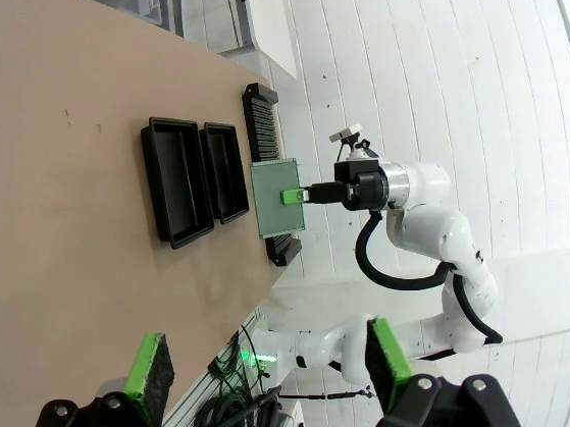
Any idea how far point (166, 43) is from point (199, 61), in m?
0.118 m
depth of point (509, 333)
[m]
1.852 m
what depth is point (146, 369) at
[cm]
11.1 cm
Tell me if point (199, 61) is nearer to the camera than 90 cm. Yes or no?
yes
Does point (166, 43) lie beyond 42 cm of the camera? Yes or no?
yes
